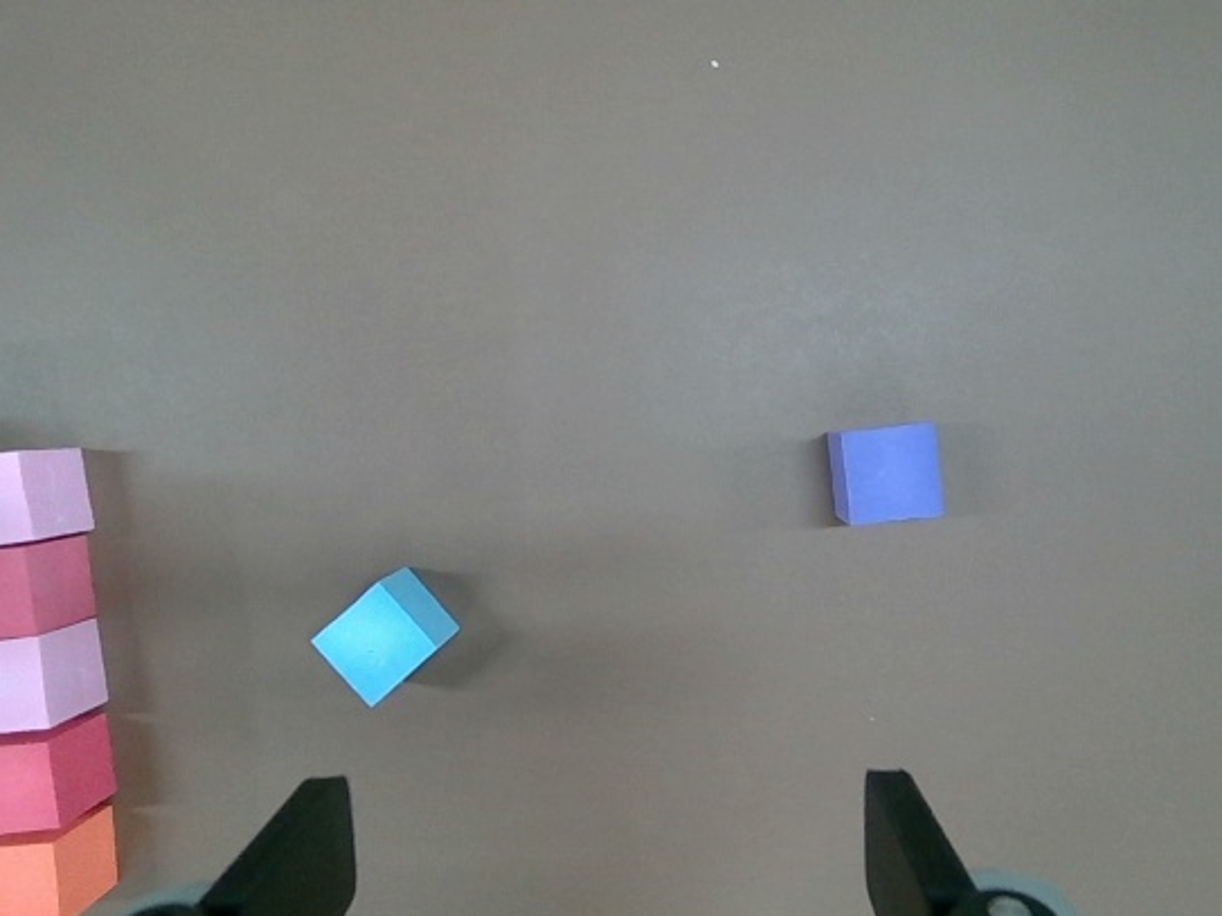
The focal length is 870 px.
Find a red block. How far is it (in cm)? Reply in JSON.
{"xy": [23, 590], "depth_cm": 57.0}
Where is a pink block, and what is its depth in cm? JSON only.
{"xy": [23, 496], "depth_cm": 56.8}
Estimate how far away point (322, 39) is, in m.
0.599
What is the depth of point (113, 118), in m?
0.607
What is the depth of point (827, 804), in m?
0.621
